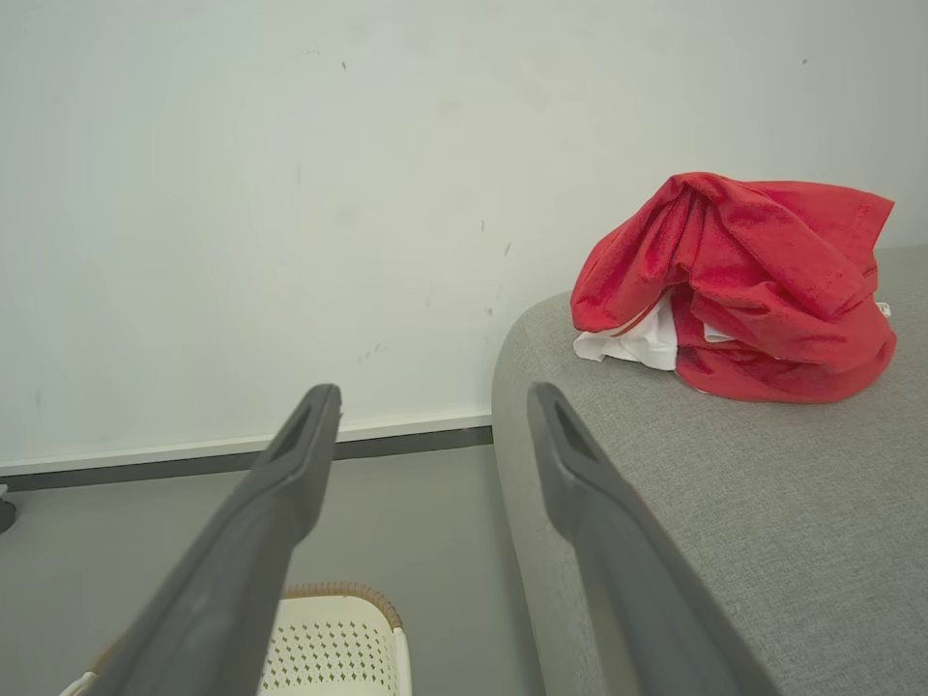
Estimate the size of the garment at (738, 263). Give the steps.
True size ≈ 13.8 cm
Endpoints: (726, 396), (746, 183)
Size in the image = √((746 − 726)² + (396 − 183)²) = 214 px
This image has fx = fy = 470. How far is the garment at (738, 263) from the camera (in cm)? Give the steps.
Depth = focal length × true size / size in the image = 470 × 13.8 / 214 = 30.3 cm
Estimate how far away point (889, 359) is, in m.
0.296
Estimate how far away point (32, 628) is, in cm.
61.3
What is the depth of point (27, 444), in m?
0.798
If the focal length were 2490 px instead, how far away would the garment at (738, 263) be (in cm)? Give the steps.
Depth = focal length × true size / size in the image = 2490 × 13.8 / 214 = 160.6 cm
